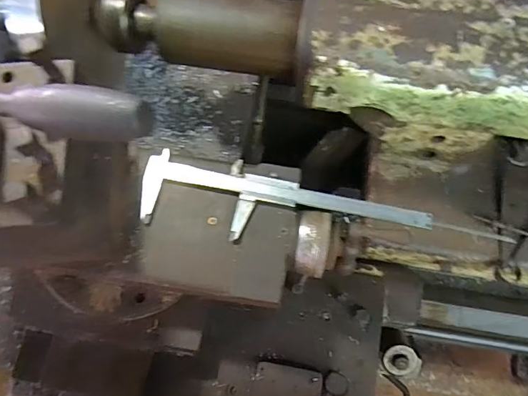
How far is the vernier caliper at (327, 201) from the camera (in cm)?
40.8
